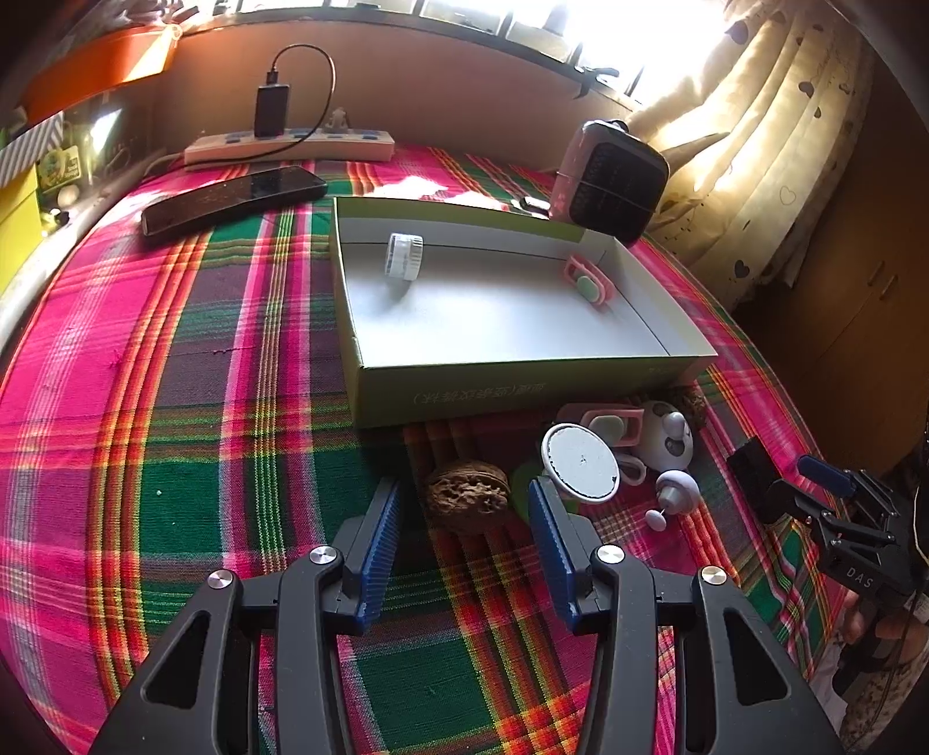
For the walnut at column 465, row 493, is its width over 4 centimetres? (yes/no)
No
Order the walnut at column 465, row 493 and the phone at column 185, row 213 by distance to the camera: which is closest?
The walnut
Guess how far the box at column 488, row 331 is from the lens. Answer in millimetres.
About 197 millimetres
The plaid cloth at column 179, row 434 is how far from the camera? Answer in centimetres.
About 11.1 centimetres
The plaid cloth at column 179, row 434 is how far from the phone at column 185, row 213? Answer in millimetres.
About 190 millimetres
